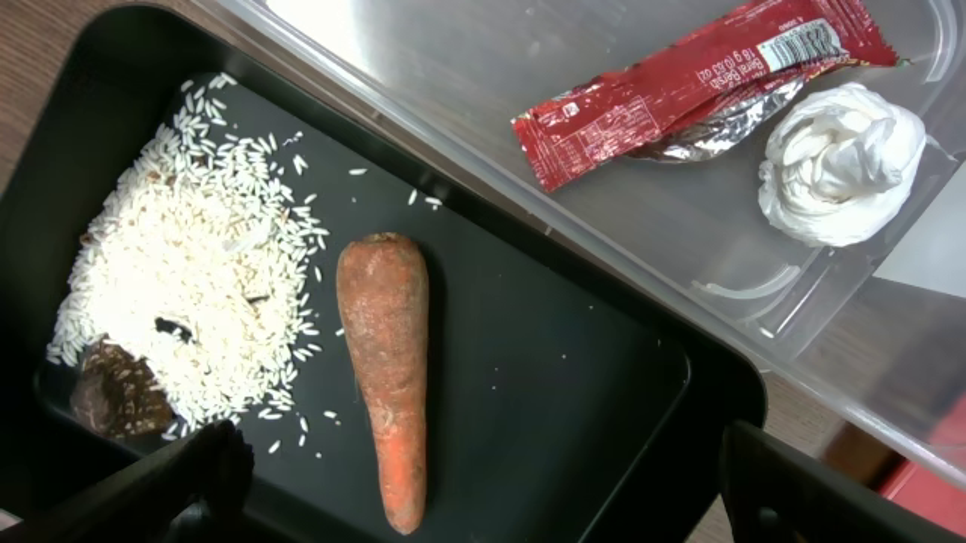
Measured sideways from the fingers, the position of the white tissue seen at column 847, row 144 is 4.7 inches to the right.
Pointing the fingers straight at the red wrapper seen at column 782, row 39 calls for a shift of 4.2 inches to the right and 2.8 inches up.
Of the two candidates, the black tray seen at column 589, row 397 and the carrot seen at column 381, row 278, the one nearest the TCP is the carrot.
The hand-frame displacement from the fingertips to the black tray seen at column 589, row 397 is 1.8 inches to the right, 2.8 inches down and 3.9 inches forward.
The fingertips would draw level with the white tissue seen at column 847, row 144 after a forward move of 3.6 inches.
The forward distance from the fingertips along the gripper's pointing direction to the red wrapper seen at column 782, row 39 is 4.7 inches.
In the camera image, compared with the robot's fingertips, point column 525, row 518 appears lower.
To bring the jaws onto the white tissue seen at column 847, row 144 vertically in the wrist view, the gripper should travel 1.6 inches up.
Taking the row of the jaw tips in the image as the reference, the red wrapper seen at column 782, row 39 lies above it.
